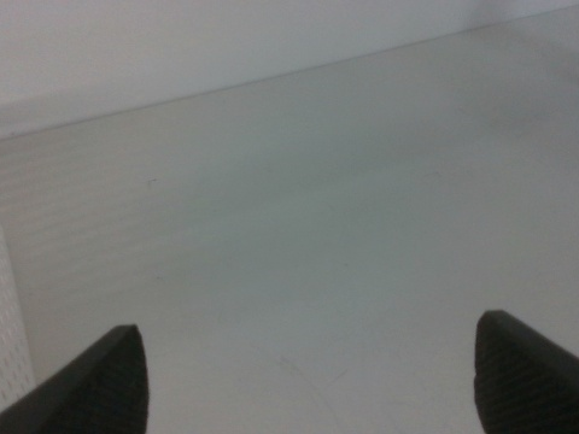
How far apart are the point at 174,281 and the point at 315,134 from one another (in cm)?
22.0

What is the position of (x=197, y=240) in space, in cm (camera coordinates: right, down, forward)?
(-7.9, 2.0, 47.1)

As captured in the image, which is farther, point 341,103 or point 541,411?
point 341,103

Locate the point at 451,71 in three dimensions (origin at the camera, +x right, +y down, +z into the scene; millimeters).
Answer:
(188, -169, 633)

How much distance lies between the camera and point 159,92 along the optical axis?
0.607 meters

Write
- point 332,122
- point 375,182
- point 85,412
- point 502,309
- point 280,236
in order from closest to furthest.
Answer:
point 85,412, point 502,309, point 280,236, point 375,182, point 332,122

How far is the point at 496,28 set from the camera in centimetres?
69.2

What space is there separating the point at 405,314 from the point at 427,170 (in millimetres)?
164

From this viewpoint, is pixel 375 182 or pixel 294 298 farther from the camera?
pixel 375 182

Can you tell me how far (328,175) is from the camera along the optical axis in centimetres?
52.3

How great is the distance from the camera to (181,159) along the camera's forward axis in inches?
21.32

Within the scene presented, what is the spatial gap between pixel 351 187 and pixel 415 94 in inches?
6.49

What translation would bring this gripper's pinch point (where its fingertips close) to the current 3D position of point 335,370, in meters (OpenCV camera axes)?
(0.027, 0.079, 0.271)

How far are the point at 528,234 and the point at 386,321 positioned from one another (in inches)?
6.12

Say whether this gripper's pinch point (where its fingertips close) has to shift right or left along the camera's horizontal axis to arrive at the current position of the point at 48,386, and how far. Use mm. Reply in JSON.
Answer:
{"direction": "left", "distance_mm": 45}

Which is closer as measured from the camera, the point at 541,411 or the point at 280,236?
the point at 541,411

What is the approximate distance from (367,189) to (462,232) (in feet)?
0.308

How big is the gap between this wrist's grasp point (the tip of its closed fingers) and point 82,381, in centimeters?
4.9

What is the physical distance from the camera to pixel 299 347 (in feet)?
1.319

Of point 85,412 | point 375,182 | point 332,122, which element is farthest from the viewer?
point 332,122

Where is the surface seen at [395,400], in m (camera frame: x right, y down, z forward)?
(0.072, 0.126, 0.374)

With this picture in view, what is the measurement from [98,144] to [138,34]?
0.118 m

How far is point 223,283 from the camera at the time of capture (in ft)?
1.447

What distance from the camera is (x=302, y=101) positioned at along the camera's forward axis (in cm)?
60.3

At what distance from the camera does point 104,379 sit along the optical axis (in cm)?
9.5

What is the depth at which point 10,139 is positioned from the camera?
56.9 centimetres

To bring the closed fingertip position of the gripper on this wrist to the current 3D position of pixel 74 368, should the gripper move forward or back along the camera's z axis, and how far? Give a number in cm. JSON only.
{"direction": "back", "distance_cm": 2.3}
